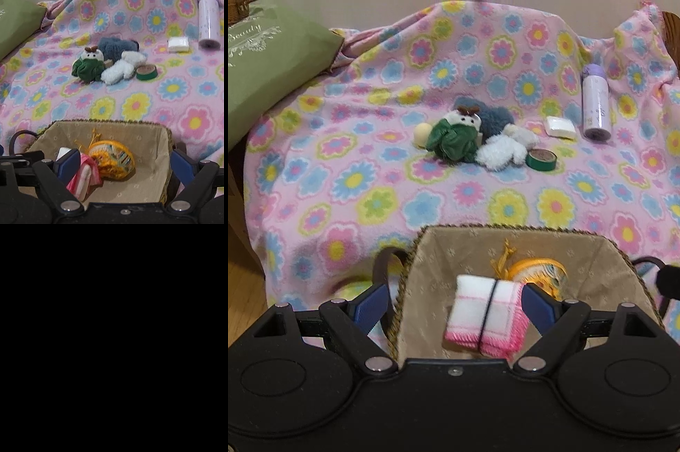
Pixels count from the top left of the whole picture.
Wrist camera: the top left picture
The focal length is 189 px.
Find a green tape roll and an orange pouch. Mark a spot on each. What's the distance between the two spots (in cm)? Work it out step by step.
Green tape roll: pixel (147, 72), depth ≈ 40.9 cm
Orange pouch: pixel (113, 161), depth ≈ 29.0 cm
Gap in the image plane ≈ 17.4 cm
Depth gap = 40.9 - 29.0 = 11.9 cm
Total distance = √(gap in the image plane² + depth gap²) = √(17.4² + 11.9²) = 21.1 cm
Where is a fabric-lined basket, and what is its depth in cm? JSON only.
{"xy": [157, 134], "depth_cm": 30.2}
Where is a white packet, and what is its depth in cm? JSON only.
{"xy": [177, 44], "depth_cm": 48.2}
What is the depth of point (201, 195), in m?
0.060
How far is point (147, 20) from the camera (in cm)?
54.3
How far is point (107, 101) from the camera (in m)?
0.367
